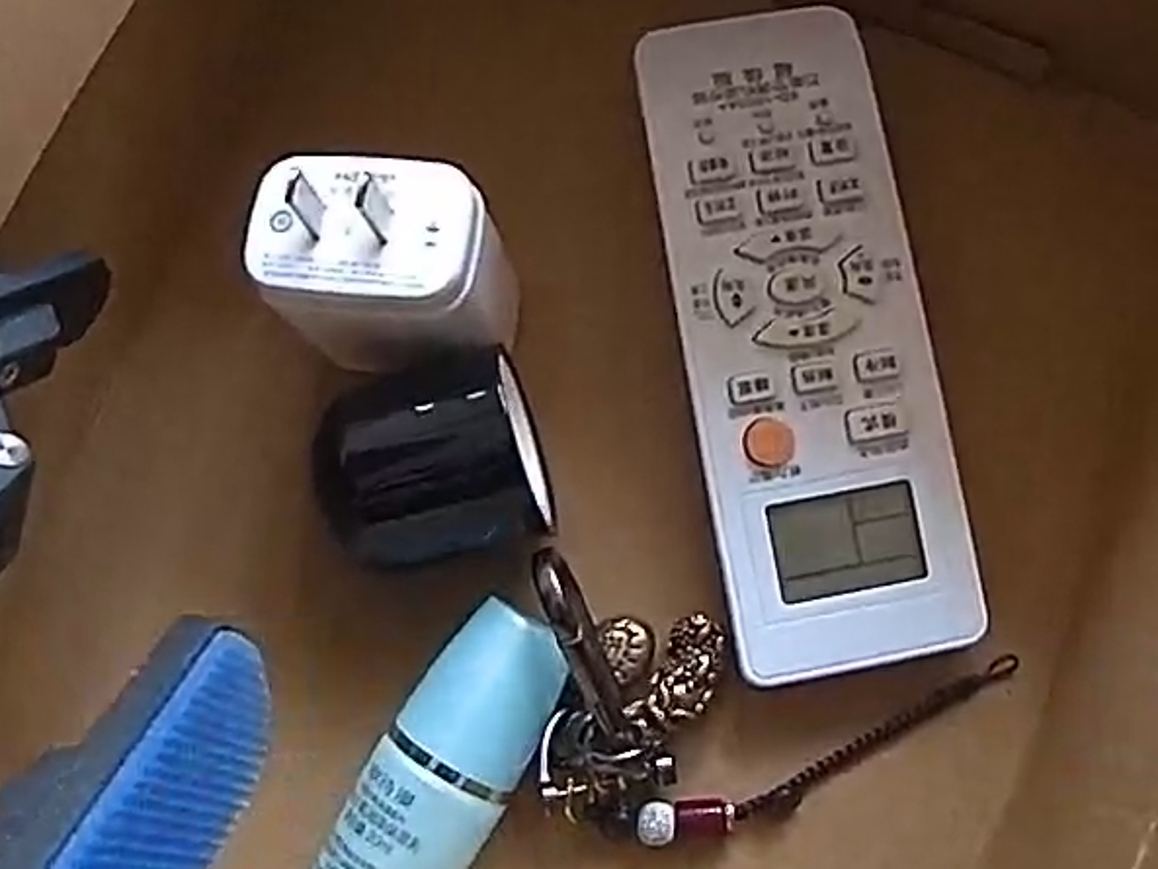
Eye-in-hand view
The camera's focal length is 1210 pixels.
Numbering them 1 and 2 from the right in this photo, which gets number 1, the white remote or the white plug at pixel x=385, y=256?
The white remote
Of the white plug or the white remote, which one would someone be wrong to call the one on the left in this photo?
The white remote
